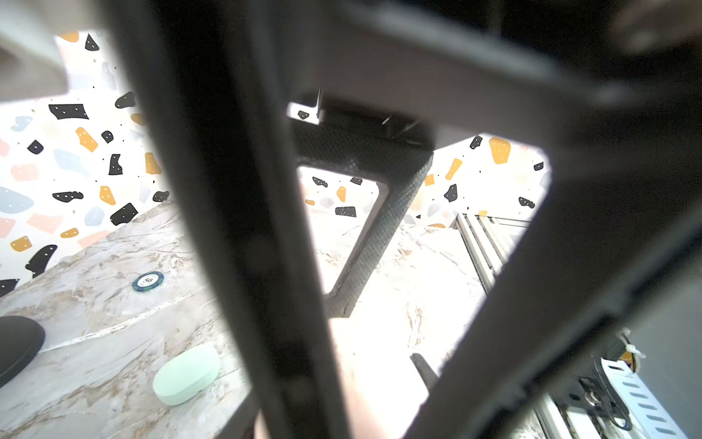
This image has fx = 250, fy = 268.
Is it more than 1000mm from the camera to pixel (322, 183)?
No.
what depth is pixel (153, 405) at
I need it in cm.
25.1cm.
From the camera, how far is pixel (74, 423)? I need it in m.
0.234m.
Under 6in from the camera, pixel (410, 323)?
No.
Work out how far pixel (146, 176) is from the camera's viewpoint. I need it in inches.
22.6in.
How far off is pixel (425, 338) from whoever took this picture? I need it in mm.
329mm.
